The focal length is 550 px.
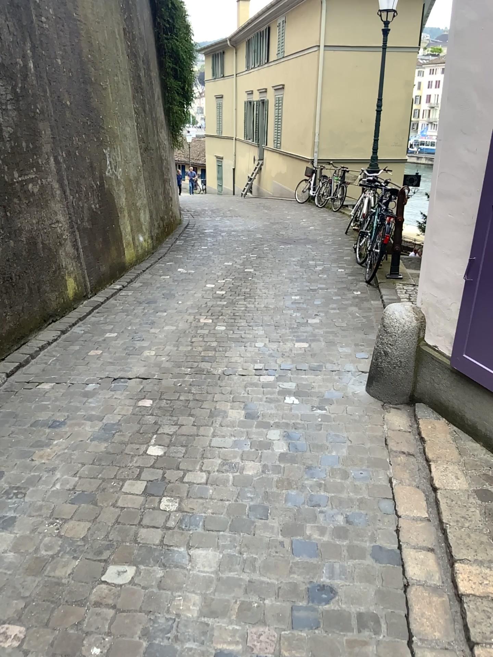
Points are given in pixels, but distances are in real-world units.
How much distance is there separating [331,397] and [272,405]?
1.20 feet

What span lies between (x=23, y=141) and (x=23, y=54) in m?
0.69

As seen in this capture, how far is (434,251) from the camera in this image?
2846mm

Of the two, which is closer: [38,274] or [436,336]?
[436,336]

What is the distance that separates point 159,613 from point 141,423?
130 centimetres

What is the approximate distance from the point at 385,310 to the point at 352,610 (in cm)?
180

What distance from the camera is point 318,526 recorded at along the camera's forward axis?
218 cm

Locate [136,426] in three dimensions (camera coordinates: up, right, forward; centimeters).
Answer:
(-56, -59, 295)

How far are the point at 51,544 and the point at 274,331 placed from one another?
261cm

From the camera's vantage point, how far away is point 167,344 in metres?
4.15

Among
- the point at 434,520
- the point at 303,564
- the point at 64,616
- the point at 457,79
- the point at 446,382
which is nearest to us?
the point at 64,616

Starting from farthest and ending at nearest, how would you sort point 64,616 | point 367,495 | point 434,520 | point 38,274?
point 38,274
point 367,495
point 434,520
point 64,616

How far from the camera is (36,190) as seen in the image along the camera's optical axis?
4309mm

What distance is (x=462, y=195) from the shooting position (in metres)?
2.64

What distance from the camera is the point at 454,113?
266 cm

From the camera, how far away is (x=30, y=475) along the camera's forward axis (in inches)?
99.0

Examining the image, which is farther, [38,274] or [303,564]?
[38,274]

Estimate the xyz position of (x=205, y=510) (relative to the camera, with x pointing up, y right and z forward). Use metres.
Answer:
(-0.79, -0.17, 2.27)

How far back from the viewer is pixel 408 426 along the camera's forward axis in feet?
9.58

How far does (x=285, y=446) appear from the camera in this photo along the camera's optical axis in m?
2.74

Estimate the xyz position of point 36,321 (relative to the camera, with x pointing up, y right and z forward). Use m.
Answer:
(0.00, -1.65, 4.30)

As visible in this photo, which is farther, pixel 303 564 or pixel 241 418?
pixel 241 418

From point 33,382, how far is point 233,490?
5.83 ft
